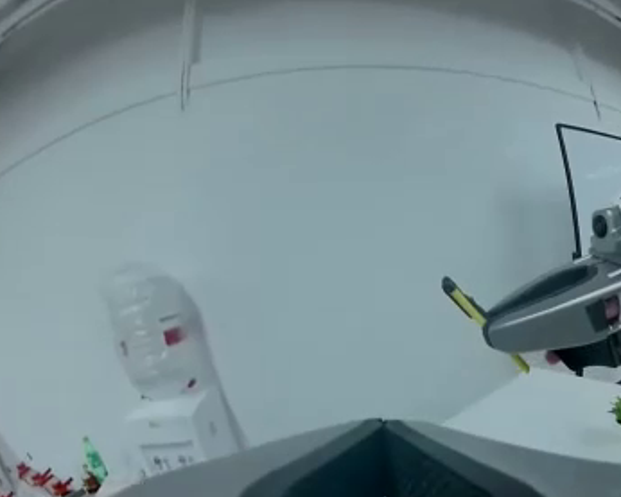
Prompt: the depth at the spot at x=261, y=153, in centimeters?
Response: 115.2 centimeters.

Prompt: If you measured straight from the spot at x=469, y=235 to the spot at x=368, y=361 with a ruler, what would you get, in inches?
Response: 29.1 inches.

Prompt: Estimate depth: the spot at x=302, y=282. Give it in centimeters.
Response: 111.3 centimeters.

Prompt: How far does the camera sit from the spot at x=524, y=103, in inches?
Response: 45.0 inches.

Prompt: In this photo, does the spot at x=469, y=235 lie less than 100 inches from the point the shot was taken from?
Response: Yes.

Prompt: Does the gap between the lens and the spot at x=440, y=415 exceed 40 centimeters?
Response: Yes.

